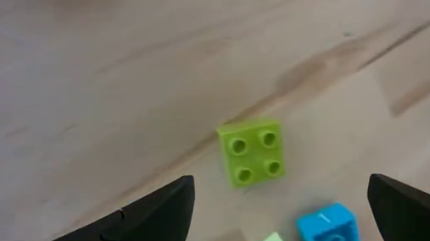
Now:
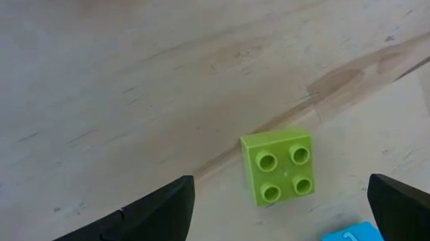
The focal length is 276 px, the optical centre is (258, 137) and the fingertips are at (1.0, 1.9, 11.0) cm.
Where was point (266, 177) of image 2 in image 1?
[240, 161]
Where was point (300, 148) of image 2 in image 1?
[269, 133]
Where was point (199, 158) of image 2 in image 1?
[178, 147]
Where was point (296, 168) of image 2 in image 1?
[266, 152]
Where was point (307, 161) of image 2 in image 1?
[276, 145]
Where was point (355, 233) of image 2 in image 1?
[327, 213]
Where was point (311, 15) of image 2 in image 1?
[275, 14]
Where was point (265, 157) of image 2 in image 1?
[237, 142]
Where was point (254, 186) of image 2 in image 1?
[228, 170]
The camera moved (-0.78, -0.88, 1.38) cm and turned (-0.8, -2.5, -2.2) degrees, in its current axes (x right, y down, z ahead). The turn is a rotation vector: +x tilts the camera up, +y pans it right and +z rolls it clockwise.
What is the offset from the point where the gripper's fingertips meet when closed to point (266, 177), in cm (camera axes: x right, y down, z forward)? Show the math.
Same point in image 1: (240, 161)
Lens distortion: small
With the camera's turn undone = (240, 161) rotated by (0.8, 2.5, 2.2) degrees = (251, 157)
Disparity in y = 157 - 177 = -20 px
Pixels from centre = 157 - 137 = 20 px
Depth = (focal length * move down - pixels from centre * move ahead) / disparity = (276 * (-0.88) - 20 * 1.38) / (-20) = (-242.88 - 27.6) / (-20) = -270.48 / (-20) = 13.5 cm
Right of the camera = (x - centre x) * depth / focal length = (266 - 258) * 13.5 / 276 = 0.4 cm
Down from the camera = (y - centre y) * depth / focal length = (177 - 137) * 13.5 / 276 = 2.0 cm
Offset = (right, down, depth) - fingertips = (0.4, 2.0, 13.5) - (1.0, 1.9, 11.0) = (-0.6, 0.1, 2.5) cm
Would the fingertips close on that exact spot? no
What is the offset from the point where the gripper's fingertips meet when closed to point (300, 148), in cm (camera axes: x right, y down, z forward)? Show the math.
Same point in image 1: (269, 133)
Lens distortion: small
With the camera's turn undone = (269, 133) rotated by (0.8, 2.5, 2.2) degrees = (281, 130)
Disparity in x = 281 - 300 = -19 px
Pixels from centre = 281 - 258 = 23 px
Depth = (focal length * move right - pixels from centre * move ahead) / disparity = (276 * (-0.78) - 23 * 1.38) / (-19) = (-215.28 - 31.74) / (-19) = -247.02 / (-19) = 13.0 cm
Right of the camera = (x - centre x) * depth / focal length = (300 - 258) * 13.0 / 276 = 2.0 cm
Down from the camera = (y - centre y) * depth / focal length = (148 - 137) * 13.0 / 276 = 0.5 cm
Offset = (right, down, depth) - fingertips = (2.0, 0.5, 13.0) - (1.0, 1.9, 11.0) = (1.0, -1.4, 2.0) cm
Would the fingertips close on that exact spot? no
